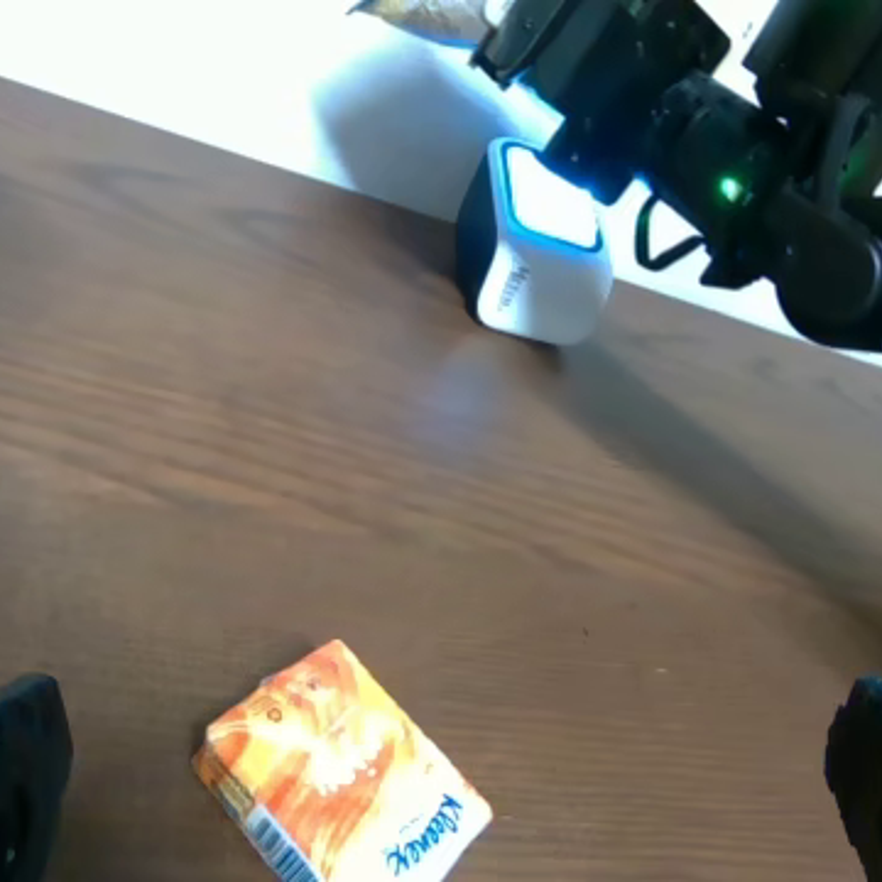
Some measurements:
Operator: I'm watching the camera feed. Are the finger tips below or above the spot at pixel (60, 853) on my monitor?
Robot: above
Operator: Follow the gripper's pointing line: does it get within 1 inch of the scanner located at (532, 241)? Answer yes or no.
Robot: no
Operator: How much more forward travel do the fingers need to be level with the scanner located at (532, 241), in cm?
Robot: 41.3 centimetres
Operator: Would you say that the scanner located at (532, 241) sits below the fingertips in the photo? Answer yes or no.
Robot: no
